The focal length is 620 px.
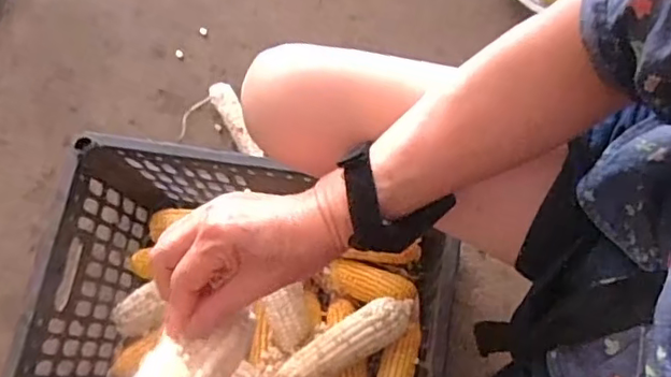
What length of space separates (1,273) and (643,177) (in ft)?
2.90

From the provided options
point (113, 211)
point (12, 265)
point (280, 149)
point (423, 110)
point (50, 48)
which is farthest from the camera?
point (50, 48)

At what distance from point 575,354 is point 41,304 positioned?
55.7 centimetres

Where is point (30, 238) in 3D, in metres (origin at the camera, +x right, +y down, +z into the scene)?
(-0.435, 0.074, 0.957)

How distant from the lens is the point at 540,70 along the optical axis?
370 millimetres

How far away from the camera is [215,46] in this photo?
1028 mm

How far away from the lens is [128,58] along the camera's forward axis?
40.28 inches

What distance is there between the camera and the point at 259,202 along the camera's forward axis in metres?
0.43

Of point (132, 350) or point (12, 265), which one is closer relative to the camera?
point (132, 350)

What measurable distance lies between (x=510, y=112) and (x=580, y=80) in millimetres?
47

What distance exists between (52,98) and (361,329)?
62.2cm

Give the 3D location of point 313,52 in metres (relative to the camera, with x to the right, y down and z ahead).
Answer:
(-0.015, -0.105, 0.480)

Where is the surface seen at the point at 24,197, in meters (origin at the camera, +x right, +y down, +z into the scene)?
(-0.454, 0.013, 0.979)

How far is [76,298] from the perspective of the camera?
2.500ft

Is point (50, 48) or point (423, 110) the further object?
point (50, 48)

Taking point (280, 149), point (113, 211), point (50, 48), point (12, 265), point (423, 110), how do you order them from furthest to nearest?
point (50, 48) → point (12, 265) → point (113, 211) → point (280, 149) → point (423, 110)

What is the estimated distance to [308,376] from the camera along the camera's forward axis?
2.447 feet

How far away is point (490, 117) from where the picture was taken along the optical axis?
38.6 centimetres

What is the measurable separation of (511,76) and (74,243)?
1.846 ft

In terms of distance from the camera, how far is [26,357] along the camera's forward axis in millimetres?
681

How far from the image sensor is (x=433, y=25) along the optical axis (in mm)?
1005

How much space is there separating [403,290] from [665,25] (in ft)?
1.88

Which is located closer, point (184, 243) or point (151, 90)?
point (184, 243)
